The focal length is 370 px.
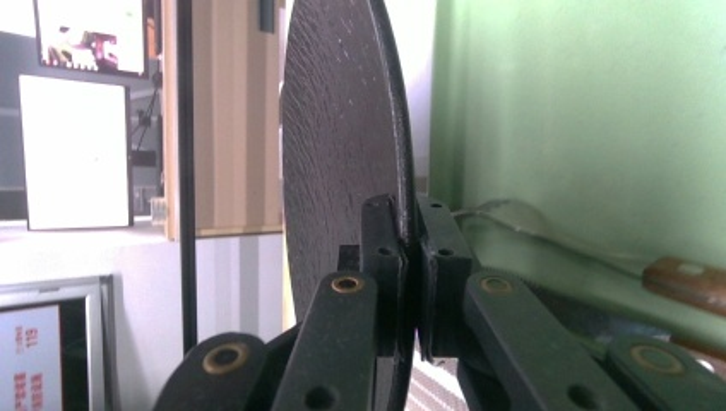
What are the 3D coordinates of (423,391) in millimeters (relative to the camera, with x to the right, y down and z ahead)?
(40, 124, 247)

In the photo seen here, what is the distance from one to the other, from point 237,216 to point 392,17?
1322 millimetres

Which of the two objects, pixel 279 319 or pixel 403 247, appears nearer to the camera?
pixel 403 247

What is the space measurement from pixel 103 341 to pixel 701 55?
5.047 ft

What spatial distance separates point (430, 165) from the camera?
22.6 centimetres

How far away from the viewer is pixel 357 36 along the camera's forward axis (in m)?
0.137

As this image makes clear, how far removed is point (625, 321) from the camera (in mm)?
143

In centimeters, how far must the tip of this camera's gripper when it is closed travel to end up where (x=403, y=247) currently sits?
2.6

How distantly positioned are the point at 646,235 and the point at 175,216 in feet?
4.515

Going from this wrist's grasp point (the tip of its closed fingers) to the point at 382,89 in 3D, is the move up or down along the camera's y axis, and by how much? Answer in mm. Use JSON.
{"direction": "up", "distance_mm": 45}

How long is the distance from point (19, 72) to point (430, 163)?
213.9 cm

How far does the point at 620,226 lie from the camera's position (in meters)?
0.145

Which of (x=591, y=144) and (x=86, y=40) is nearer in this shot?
(x=591, y=144)

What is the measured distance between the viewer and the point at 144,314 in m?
1.281

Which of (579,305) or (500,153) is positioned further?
(500,153)

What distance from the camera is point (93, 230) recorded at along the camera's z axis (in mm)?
1492

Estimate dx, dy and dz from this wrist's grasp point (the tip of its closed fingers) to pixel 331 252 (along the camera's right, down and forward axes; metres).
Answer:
(-0.027, 0.018, 0.085)

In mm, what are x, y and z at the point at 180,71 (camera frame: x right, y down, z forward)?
(-541, -398, 1092)

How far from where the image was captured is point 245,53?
1.479m

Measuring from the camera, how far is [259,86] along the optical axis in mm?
1511

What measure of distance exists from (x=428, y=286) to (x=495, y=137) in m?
0.141

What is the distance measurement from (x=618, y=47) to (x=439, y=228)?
0.387 ft

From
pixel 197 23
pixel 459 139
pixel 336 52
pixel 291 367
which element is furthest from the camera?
pixel 197 23

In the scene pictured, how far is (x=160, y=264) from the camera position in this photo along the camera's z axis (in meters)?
1.298

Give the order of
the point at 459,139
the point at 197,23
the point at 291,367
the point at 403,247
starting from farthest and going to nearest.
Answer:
the point at 197,23 → the point at 459,139 → the point at 403,247 → the point at 291,367

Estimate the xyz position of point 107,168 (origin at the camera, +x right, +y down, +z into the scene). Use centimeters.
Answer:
(-109.4, -15.8, 157.3)

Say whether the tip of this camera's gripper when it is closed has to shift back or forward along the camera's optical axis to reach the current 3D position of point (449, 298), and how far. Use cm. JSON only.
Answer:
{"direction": "back", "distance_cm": 3.5}
